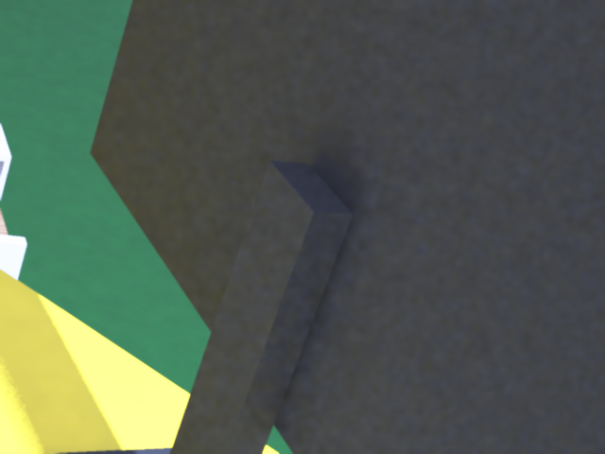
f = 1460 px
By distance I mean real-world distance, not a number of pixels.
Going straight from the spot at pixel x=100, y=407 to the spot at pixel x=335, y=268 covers 12.3 inches.
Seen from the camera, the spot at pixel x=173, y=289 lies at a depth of 122.6 inches.
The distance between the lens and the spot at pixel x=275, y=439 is 108.2 inches.
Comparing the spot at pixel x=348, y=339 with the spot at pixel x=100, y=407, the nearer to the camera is the spot at pixel x=348, y=339.
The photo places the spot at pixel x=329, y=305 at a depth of 31.4 inches.
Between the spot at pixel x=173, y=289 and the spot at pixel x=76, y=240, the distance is 9.7 inches.
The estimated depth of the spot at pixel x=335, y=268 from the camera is 31.3 inches.
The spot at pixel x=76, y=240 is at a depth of 124.7 inches.
